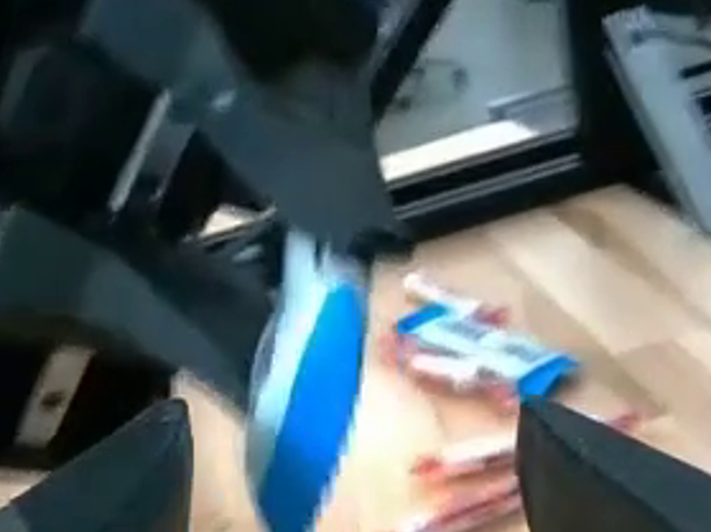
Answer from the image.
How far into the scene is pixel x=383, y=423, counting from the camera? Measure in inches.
Approx. 14.6 inches.
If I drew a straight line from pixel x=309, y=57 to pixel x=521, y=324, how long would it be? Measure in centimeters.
Approx. 28.5 centimeters.
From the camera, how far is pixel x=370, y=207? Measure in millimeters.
Approx. 128 millimeters.
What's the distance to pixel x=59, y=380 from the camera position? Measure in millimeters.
Approx. 189 millimeters.
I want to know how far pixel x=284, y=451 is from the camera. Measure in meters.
Approx. 0.096 meters.
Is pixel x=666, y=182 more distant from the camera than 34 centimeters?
Yes.
